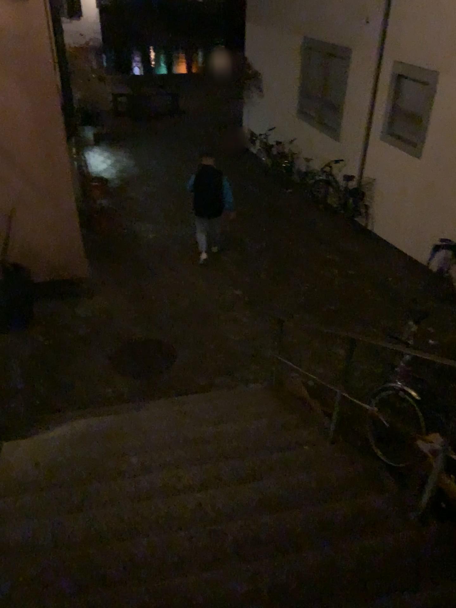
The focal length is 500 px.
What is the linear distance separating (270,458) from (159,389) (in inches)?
69.8

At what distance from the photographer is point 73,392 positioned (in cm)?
474

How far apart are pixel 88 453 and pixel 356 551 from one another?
209 cm

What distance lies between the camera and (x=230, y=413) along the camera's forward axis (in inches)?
163

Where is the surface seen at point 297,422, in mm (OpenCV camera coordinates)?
(547, 981, 3941)

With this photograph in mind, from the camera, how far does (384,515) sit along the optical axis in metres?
2.39

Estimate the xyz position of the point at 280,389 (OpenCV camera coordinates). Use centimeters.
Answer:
(50, 86, 470)

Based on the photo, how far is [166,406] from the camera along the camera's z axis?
14.6 feet

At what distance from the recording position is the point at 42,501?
9.33 feet

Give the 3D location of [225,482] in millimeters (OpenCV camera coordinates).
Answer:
(-8, 1082, 2949)

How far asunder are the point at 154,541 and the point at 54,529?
58cm

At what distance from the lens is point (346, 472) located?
2.90 metres

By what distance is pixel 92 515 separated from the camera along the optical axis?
2.60 m

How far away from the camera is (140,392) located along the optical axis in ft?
15.6

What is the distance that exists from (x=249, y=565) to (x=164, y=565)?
37 centimetres

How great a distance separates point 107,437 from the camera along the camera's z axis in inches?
150
